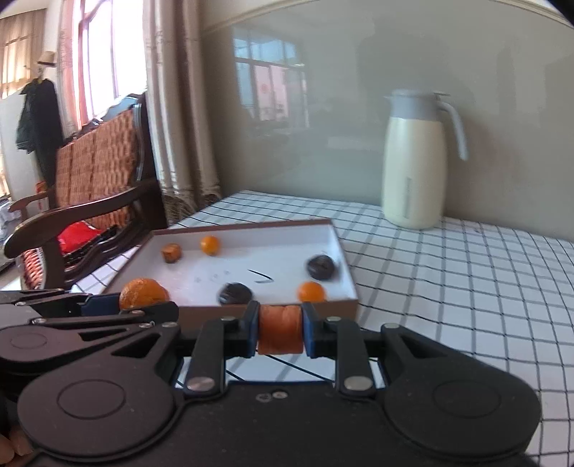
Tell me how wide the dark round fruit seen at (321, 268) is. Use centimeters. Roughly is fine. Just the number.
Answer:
4
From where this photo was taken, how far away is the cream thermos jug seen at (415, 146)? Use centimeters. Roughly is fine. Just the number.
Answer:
41
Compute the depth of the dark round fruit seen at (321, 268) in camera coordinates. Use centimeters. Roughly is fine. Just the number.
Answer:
36
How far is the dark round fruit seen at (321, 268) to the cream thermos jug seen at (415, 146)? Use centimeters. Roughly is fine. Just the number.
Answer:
28
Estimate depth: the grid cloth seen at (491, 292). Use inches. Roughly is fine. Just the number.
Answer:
11
